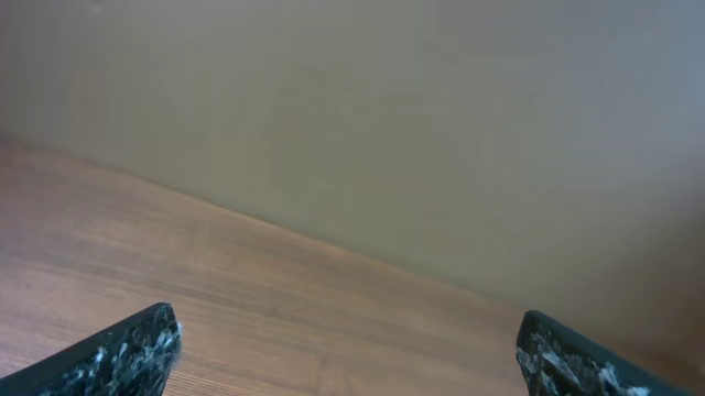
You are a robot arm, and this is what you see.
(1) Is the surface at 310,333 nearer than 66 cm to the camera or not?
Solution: yes
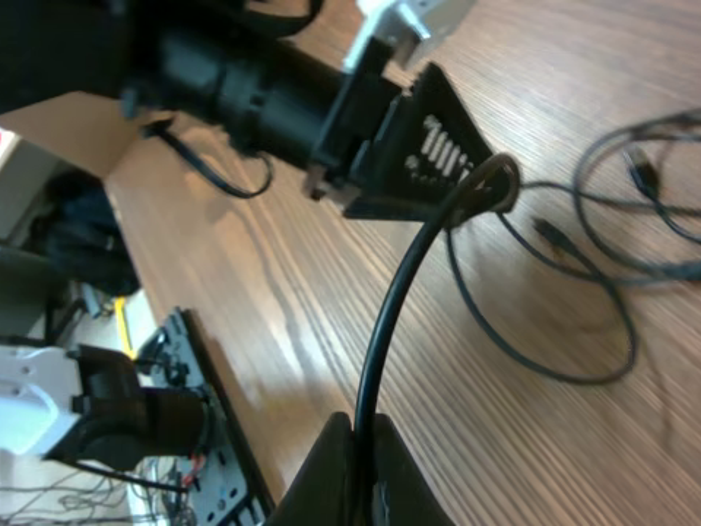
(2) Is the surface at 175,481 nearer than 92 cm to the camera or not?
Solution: yes
